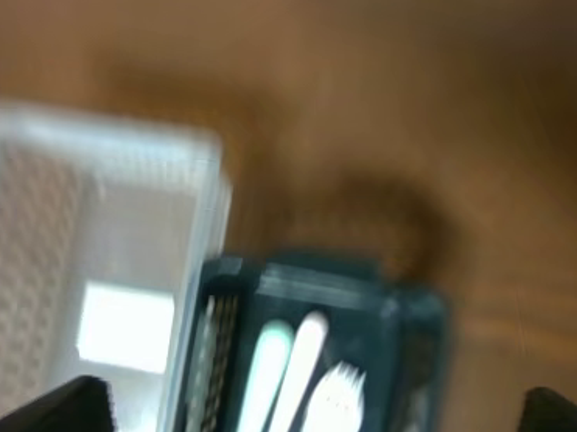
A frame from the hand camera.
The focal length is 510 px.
> which is nearer, the spot at (73, 13) or the spot at (276, 412)
spot at (276, 412)
> The spot at (198, 94) is how far from the camera? Report lengths in inches. Digits only.
13.9
> Can you tell how far the spot at (98, 339) is from the camera? Report lengths in inches. Digits only.
13.3
> Estimate how far from the lens the spot at (430, 151) is. Report lengths in inches. Digits only.
13.1
